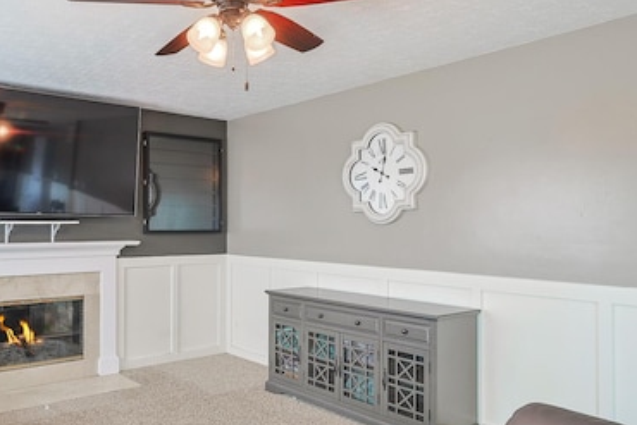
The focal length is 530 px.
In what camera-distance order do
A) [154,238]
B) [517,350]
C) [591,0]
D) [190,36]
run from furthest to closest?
[154,238] > [517,350] > [591,0] > [190,36]

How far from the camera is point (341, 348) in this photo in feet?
12.2

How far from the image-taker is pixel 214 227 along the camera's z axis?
534 centimetres

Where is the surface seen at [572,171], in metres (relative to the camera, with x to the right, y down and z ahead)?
(1.37, -0.22, 3.24)

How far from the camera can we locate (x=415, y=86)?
3.90m

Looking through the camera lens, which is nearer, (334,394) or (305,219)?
(334,394)

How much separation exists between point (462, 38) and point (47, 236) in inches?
136

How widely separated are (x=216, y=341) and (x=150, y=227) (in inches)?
53.4

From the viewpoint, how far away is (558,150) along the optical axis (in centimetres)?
329

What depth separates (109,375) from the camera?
438cm

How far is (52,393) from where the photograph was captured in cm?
387

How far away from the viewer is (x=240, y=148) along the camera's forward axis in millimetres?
5318

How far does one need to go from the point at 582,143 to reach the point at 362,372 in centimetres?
188

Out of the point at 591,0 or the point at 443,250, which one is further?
the point at 443,250

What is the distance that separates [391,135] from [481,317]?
1.39 meters

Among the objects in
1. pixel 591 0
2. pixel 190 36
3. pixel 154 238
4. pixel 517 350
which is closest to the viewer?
pixel 190 36

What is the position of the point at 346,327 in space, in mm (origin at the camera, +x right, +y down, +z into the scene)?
(174, 787, 3685)

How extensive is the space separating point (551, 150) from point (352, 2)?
1486 millimetres

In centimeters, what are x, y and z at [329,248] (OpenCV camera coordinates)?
(7, 30, 448)

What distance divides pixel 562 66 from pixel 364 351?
6.75 feet

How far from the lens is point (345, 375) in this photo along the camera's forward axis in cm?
370

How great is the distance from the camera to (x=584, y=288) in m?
3.18

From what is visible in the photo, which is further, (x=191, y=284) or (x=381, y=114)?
(x=191, y=284)
